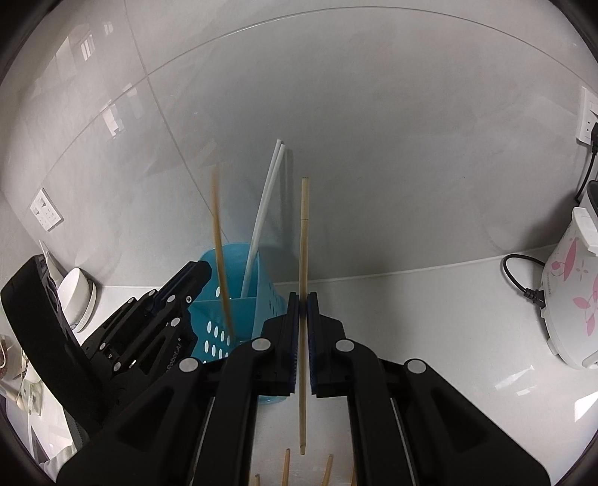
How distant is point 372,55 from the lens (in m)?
0.129

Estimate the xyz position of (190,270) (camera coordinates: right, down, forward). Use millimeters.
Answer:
(-91, 21, 165)

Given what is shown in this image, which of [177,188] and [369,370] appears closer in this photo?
[369,370]

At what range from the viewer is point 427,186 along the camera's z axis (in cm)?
21.7

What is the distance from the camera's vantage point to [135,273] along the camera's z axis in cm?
38.3

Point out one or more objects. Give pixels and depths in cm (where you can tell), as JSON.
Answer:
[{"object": "white rice cooker", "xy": [572, 295]}, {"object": "tiled wall", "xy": [374, 150], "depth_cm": 19.4}, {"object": "blurred wooden chopstick", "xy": [220, 254], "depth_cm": 25.2}, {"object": "white table", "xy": [430, 318], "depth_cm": 27.2}, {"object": "blue utensil holder", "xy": [239, 299], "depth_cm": 21.0}]

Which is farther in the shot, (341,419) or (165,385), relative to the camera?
(341,419)

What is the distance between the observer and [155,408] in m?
0.046

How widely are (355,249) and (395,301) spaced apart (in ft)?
0.321

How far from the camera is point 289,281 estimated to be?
0.360m

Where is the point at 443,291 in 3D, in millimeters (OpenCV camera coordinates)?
(204, 70, 291)

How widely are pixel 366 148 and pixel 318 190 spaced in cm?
6.6

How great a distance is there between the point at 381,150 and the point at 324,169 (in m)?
0.058

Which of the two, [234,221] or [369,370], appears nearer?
[369,370]

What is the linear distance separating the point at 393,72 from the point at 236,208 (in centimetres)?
21.3

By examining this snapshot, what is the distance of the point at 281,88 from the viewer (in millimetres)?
157

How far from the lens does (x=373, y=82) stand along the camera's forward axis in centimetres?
14.7

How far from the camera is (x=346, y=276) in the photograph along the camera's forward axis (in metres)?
0.342
